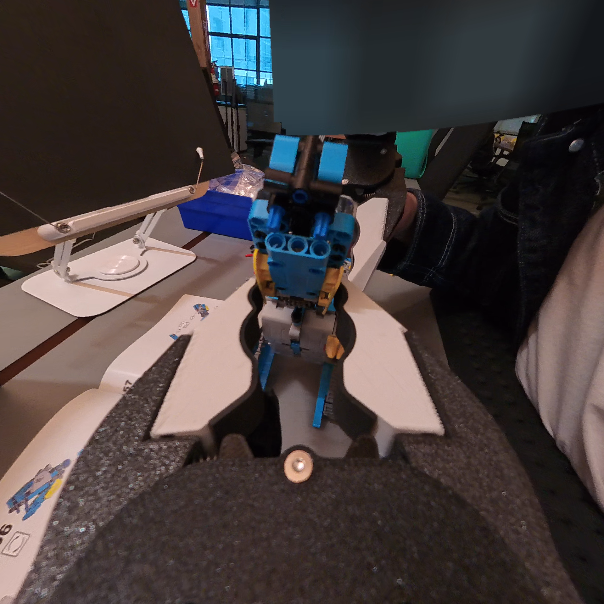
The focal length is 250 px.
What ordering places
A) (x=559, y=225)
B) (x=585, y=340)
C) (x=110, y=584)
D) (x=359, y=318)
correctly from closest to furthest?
(x=110, y=584)
(x=359, y=318)
(x=585, y=340)
(x=559, y=225)

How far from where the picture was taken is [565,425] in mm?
244

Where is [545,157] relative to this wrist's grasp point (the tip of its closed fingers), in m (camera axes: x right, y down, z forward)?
(0.235, -0.125, 0.091)

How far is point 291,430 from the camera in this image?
0.262 metres

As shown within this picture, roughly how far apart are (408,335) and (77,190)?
38.9 centimetres

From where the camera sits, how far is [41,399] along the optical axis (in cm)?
26.3

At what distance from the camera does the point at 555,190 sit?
0.249m

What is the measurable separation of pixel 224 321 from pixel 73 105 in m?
0.383

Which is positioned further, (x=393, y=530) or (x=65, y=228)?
(x=65, y=228)

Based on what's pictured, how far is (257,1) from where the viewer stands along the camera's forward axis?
4.684 m

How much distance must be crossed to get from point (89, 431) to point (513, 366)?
1.557ft

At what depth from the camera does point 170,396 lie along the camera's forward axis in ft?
0.228

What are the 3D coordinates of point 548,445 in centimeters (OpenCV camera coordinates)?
(24.5, 14.3, 25.2)

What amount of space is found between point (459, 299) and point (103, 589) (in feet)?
1.683

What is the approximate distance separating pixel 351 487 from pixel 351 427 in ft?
0.086

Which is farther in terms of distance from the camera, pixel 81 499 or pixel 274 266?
pixel 274 266

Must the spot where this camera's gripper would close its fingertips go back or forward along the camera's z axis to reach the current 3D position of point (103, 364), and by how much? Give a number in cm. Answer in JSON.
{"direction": "forward", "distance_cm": 15.0}

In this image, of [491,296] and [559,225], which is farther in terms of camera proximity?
[491,296]

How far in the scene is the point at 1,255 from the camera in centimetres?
25.0

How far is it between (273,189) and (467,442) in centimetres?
8.8

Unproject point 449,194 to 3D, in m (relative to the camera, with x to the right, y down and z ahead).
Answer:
(2.165, -1.575, 3.714)

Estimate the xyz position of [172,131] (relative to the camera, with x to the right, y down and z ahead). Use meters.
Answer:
(-0.204, -0.268, 0.399)

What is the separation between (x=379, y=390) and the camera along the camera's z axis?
0.235 ft

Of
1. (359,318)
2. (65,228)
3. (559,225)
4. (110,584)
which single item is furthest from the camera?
(65,228)

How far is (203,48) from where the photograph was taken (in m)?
3.253

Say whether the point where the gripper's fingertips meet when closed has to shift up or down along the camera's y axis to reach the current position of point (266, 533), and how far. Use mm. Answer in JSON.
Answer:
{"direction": "down", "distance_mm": 54}

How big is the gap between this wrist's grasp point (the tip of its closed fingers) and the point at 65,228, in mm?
295
